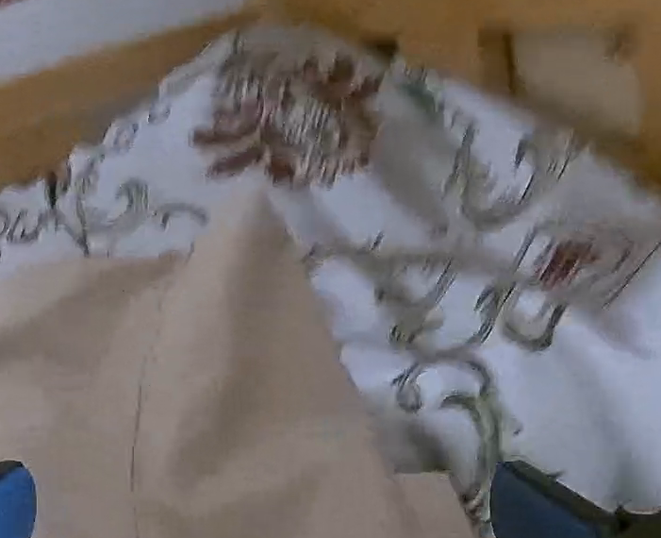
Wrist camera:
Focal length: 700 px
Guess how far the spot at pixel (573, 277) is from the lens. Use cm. The spot at pixel (573, 277) is at a depth of 27.3 cm.
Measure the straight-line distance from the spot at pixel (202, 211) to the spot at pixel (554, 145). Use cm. The vector from the spot at pixel (202, 211) to the spot at pixel (554, 145) has a length of 22.6 cm.
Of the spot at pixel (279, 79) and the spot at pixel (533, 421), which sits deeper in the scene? Between the spot at pixel (279, 79) and the spot at pixel (533, 421), the one lying at greater depth is the spot at pixel (279, 79).
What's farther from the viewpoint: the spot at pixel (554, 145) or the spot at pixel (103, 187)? Out of the spot at pixel (554, 145) and the spot at pixel (103, 187), the one further from the camera is the spot at pixel (103, 187).
